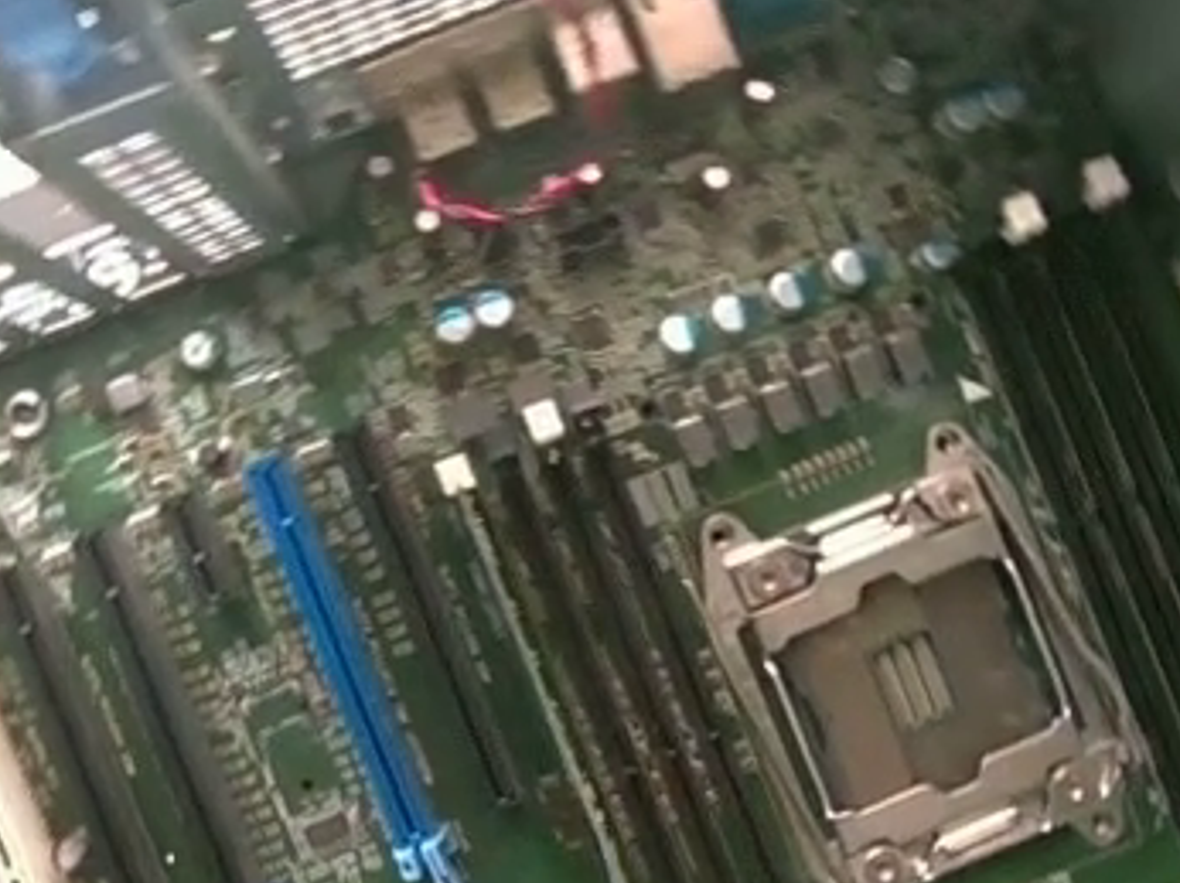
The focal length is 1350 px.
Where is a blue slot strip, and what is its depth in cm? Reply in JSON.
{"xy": [274, 485], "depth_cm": 29.8}
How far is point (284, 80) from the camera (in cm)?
26.5
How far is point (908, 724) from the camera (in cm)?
30.8
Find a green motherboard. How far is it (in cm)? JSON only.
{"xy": [448, 523], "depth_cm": 30.6}
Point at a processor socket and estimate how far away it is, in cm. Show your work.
Location: (932, 690)
Edge pixels: (851, 508), (994, 854)
Apparent size = √((994 - 851)² + (854 - 508)²) = 374 px
True size ≈ 8.5 cm
Depth = focal length × true size / apparent size = 1350 × 8.5 / 374 = 30.7 cm
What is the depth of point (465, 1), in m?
0.27
